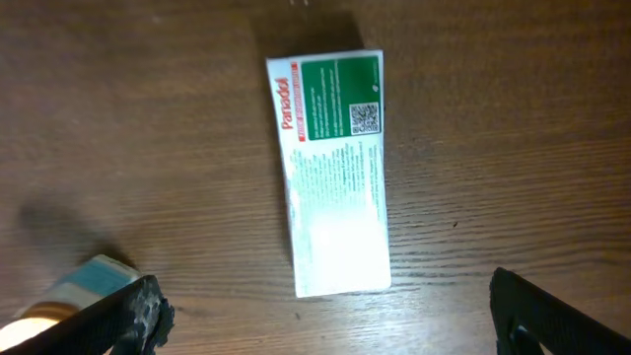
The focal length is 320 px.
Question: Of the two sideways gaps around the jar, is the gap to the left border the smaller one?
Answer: yes

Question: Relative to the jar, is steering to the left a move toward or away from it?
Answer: toward

